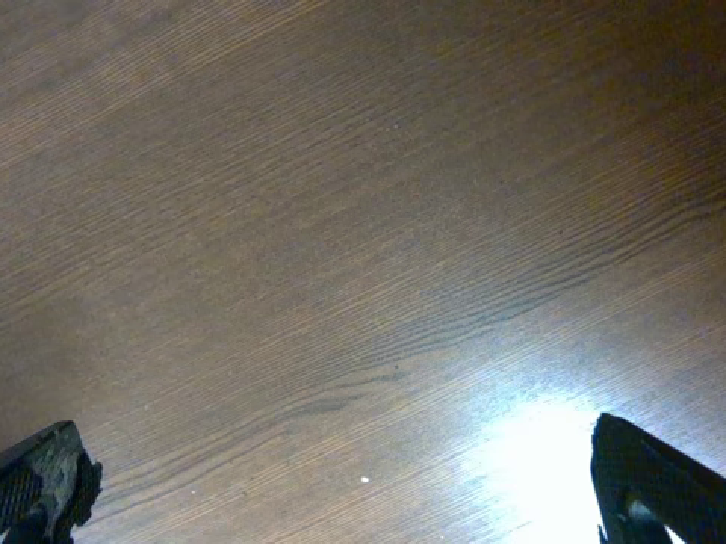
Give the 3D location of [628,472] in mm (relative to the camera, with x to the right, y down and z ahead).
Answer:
(41, 31, 80)

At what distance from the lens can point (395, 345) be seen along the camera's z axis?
0.377m

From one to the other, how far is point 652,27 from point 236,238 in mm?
351

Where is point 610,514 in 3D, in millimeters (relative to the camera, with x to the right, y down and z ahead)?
(41, 41, 86)

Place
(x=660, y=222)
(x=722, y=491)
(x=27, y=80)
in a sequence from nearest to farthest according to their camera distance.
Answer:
1. (x=722, y=491)
2. (x=27, y=80)
3. (x=660, y=222)

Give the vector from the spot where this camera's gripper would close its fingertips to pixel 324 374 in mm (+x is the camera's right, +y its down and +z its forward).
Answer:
(-21, 43, 277)

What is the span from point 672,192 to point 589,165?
6.9 centimetres

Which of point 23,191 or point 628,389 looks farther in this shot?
point 628,389

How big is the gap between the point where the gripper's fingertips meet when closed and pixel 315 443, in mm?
297

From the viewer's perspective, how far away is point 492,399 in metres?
0.387

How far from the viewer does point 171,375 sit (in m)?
0.358

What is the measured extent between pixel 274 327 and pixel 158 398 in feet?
0.339

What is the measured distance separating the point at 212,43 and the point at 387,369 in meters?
0.276

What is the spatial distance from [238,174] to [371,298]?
0.445 ft

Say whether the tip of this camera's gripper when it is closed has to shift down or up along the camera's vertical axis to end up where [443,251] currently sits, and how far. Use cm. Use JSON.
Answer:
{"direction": "up", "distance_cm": 5.0}

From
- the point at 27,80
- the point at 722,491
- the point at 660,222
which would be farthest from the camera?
the point at 660,222

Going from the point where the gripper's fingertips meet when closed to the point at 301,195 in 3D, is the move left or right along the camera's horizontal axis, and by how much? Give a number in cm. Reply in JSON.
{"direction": "left", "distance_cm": 3.7}

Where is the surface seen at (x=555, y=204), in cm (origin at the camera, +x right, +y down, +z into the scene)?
(14.5, -5.1, 38.5)

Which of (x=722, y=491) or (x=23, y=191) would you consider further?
(x=23, y=191)

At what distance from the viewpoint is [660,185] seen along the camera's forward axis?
0.393 m

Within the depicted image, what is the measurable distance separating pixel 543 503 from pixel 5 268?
45.0cm

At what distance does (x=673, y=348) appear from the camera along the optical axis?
1.316 feet

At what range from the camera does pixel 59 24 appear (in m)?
0.338

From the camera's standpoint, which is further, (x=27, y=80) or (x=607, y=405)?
(x=607, y=405)

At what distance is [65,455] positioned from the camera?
8.0cm

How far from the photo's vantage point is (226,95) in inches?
13.91

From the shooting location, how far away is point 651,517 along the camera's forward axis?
0.078m
